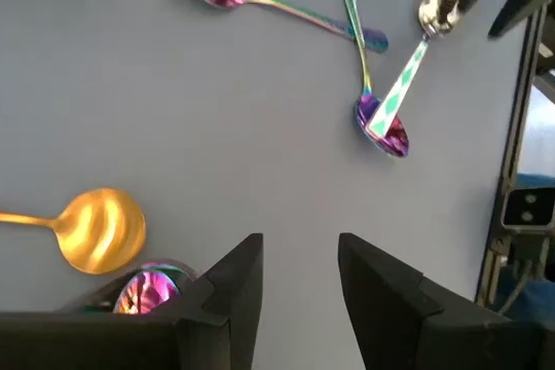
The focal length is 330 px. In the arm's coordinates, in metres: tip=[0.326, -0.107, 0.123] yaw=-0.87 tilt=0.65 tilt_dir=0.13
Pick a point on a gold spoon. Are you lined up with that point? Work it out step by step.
Gold spoon: pixel (97, 228)
Going straight down, the gripper lands at: (212, 249)
Error right in the image ≈ -0.070 m
Error up in the image ≈ 0.011 m
Image right, in the arm's axes = (cos(yaw), sin(yaw)) = (cos(-0.87), sin(-0.87)) = (0.645, -0.764)
Image up, in the arm's axes = (-sin(yaw), cos(yaw)) = (0.764, 0.645)
Move = error right × image right + error up × image up = -0.070 × (0.645, -0.764) + 0.011 × (0.764, 0.645) = (-0.037, 0.061) m
Target = tip + move = (0.326, -0.107) + (-0.037, 0.061) = (0.289, -0.046) m
Length of the move = √((-0.037)² + 0.061²) = 0.071 m
Lined up (within 0.02 m)? 0.071 ≥ 0.02, so no
